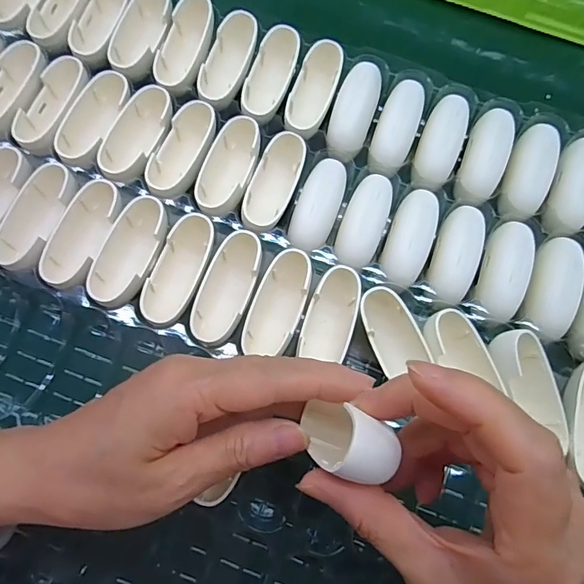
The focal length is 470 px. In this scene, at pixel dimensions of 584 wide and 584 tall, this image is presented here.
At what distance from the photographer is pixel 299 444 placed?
0.20 meters

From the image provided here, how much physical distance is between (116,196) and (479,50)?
0.33 metres

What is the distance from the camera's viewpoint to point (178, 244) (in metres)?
0.29

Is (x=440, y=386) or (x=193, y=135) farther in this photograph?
(x=193, y=135)

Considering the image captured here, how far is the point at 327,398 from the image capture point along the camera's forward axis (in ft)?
0.62

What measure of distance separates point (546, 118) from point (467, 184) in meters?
0.07

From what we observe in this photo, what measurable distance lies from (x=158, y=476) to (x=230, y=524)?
10.1 centimetres

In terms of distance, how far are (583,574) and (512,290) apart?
16.8cm

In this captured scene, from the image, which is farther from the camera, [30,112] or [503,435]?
[30,112]

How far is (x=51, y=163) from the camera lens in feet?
0.93

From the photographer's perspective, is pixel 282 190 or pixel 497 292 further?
pixel 282 190

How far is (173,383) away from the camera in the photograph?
180 mm

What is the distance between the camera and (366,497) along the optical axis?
0.575 ft

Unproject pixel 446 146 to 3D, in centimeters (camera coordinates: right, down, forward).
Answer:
(10.2, -9.6, 30.6)

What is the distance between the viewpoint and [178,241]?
289 millimetres

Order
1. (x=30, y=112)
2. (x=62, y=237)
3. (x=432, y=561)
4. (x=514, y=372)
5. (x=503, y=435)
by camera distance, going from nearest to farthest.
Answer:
(x=503, y=435), (x=432, y=561), (x=514, y=372), (x=62, y=237), (x=30, y=112)

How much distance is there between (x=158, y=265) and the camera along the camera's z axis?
27.5cm

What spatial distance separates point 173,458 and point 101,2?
1.049 ft

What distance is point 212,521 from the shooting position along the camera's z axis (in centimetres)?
26.1

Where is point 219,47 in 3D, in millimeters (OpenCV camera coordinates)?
(-51, -170, 323)

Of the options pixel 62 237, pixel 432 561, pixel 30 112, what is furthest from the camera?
pixel 30 112

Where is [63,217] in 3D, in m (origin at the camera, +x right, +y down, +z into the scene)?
(-0.134, -0.044, 0.274)

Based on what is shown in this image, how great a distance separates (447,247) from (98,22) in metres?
0.29
